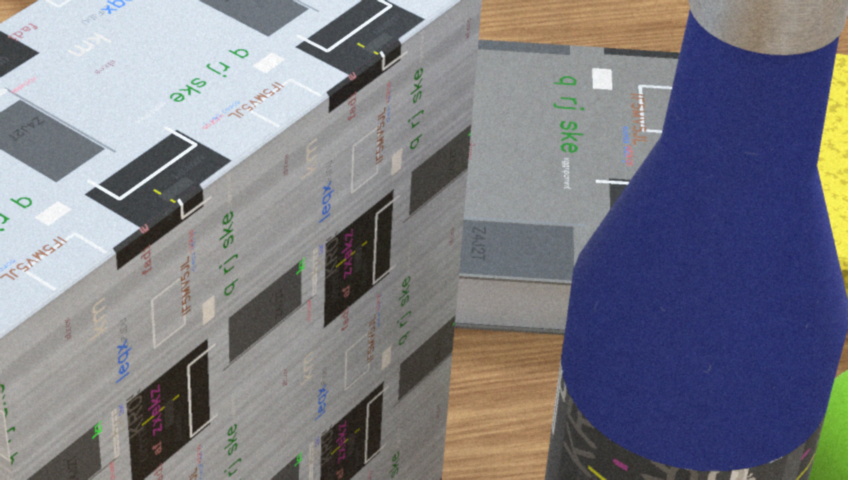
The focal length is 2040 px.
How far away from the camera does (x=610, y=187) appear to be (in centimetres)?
64.5

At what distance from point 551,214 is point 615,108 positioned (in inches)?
2.33

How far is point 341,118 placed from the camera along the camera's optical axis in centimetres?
40.7

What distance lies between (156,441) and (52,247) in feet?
0.19

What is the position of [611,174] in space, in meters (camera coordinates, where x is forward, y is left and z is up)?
(0.649, -0.060, 0.021)

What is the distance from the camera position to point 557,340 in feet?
2.05

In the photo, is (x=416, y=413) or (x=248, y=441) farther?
(x=416, y=413)

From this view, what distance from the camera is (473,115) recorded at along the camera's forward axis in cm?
66.8

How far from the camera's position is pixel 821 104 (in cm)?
39.4

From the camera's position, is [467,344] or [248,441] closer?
[248,441]

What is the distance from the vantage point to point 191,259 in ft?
1.26

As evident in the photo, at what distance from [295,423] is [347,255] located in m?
0.04

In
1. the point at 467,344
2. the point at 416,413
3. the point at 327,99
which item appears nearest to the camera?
the point at 327,99

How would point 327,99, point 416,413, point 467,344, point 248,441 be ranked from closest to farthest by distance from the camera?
point 327,99
point 248,441
point 416,413
point 467,344

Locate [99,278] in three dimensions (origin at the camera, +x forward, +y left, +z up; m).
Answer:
(0.362, 0.058, -0.007)

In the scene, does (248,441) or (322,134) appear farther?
(248,441)

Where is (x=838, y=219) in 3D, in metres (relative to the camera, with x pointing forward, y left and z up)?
(0.631, -0.128, 0.006)

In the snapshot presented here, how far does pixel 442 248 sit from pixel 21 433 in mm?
136

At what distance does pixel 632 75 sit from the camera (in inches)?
27.09

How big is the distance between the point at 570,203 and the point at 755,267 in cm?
23.2

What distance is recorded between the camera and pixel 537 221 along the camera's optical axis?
63.1 cm

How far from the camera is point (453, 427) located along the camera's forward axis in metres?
0.59

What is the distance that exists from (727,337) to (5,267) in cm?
14.6
